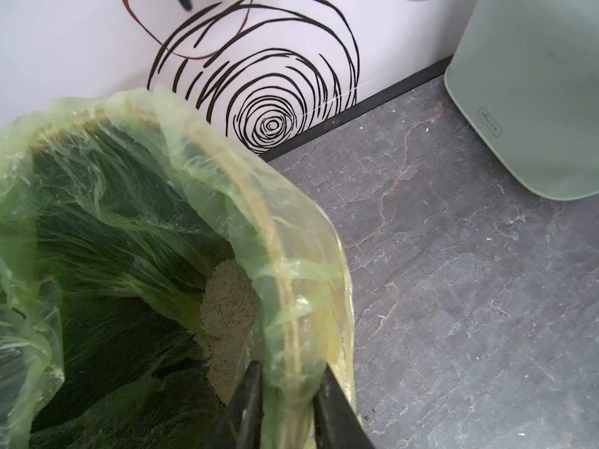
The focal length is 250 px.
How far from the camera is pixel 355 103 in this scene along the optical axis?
17.00 inches

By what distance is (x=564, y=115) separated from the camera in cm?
24.5

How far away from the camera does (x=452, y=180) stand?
13.79 inches

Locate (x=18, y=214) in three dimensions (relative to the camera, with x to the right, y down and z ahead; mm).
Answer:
(-163, -5, 138)

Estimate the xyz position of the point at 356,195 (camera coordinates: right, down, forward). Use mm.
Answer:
(82, -38, 368)

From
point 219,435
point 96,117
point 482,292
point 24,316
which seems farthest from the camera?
point 482,292

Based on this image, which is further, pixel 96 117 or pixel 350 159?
pixel 350 159

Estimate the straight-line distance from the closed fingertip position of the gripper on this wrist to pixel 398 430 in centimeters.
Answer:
27.9

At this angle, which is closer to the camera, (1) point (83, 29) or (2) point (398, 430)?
(1) point (83, 29)

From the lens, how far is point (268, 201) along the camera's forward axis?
3.59 inches

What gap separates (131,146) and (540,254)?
420 mm

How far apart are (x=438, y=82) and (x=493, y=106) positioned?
0.109 metres

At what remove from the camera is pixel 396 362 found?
30.4 cm

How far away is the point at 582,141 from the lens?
0.791ft

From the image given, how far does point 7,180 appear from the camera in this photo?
0.124 metres

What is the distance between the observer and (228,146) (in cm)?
10.1

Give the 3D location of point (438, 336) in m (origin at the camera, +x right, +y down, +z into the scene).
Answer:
(0.164, 0.125, 0.304)

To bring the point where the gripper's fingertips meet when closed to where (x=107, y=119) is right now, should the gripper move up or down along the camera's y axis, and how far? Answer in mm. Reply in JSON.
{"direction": "up", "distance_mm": 100}

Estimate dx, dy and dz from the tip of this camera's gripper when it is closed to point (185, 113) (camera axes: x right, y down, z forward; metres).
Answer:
(-0.045, -0.097, 0.013)

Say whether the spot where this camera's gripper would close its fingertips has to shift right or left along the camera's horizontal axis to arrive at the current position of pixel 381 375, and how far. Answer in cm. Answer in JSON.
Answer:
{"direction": "right", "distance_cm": 10.2}

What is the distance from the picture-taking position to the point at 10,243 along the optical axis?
0.139 metres

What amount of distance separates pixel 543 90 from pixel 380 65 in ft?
0.676

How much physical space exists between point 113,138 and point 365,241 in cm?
29.7

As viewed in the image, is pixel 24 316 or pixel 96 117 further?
pixel 24 316

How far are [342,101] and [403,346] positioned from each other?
1.150 feet

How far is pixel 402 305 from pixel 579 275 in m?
0.193

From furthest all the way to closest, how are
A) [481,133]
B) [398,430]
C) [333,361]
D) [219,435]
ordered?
1. [481,133]
2. [398,430]
3. [333,361]
4. [219,435]
